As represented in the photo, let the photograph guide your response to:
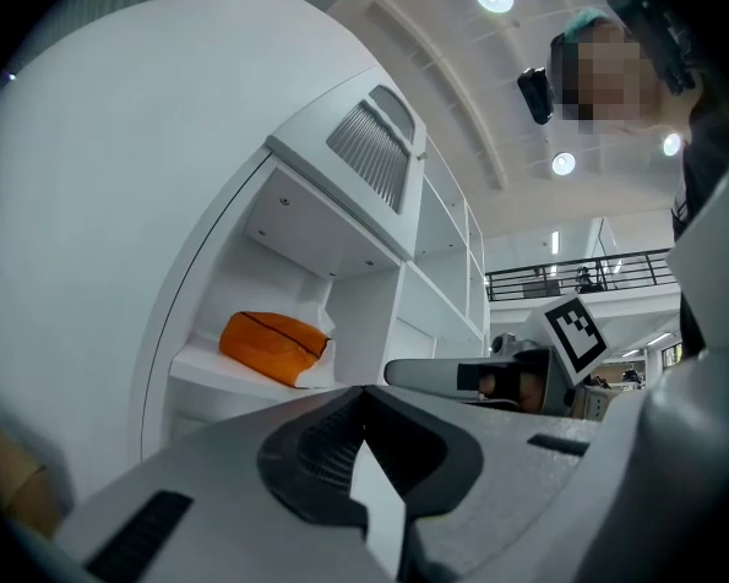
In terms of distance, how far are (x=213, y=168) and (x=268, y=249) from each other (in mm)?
235

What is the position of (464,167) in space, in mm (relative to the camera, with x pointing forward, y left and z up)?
(3960, -2591, 3210)

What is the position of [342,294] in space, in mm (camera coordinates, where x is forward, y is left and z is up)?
(437, 52, -7)

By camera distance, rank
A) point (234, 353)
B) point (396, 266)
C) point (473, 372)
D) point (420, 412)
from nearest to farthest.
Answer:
point (420, 412)
point (473, 372)
point (234, 353)
point (396, 266)

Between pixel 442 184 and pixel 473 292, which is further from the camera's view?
pixel 473 292

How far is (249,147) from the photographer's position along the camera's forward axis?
0.354 m

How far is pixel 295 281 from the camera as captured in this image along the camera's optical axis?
1.435 ft

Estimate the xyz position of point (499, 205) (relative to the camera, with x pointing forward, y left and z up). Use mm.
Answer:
(4324, -3787, 2443)

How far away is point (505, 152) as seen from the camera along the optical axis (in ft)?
10.423

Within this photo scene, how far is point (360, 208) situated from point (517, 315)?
4.765 meters

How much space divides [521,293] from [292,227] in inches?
205.77

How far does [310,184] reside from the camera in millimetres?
218

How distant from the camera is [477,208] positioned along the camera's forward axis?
4.662 m

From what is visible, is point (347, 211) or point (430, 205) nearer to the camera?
point (347, 211)

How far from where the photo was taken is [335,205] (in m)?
0.244

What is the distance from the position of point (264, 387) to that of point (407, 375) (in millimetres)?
135

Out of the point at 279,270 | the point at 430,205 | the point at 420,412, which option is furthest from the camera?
the point at 430,205

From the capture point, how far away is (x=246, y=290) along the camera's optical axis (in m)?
0.358

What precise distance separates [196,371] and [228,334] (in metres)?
0.108

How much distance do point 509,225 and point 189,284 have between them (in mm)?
5987

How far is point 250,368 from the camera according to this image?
0.624ft

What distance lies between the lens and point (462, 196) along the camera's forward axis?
0.798 meters
